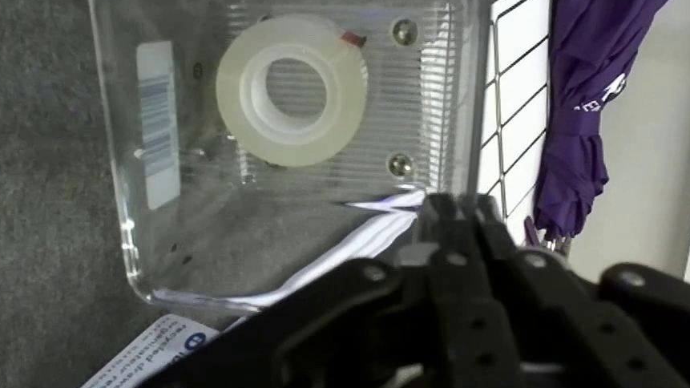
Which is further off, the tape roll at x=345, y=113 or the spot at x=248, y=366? tape roll at x=345, y=113
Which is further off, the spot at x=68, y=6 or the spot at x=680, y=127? spot at x=680, y=127
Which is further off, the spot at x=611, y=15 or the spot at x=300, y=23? spot at x=611, y=15
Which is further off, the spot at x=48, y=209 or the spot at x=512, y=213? spot at x=512, y=213
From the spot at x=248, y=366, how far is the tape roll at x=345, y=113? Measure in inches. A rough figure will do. 6
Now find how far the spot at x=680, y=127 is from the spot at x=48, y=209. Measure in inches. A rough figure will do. 28
